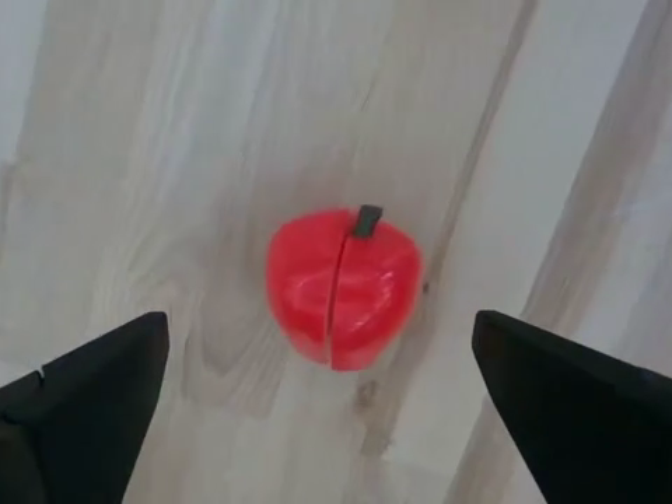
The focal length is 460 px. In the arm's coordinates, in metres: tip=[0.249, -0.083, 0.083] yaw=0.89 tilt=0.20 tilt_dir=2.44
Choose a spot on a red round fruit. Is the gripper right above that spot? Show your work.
Red round fruit: pixel (339, 286)
Going straight down, the gripper lands at: (314, 296)
Offset right in the picture ~ 0.008 m
Offset up in the picture ~ 0.004 m
Picture right, in the arm's axes = (cos(yaw), sin(yaw)) = (cos(0.89), sin(0.89)) = (0.629, 0.777)
Picture up, in the arm's axes = (-sin(yaw), cos(yaw)) = (-0.777, 0.629)
Move = offset right * picture right + offset up * picture up = 0.008 * (0.629, 0.777) + 0.004 * (-0.777, 0.629) = (0.002, 0.009) m
New position = tip + move = (0.249, -0.083) + (0.002, 0.009) = (0.251, -0.074) m
Distance to move = sqrt(0.002**2 + 0.009**2) = 0.009 m
Lined up (within 0.02 m)? 0.009 < 0.02, so yes
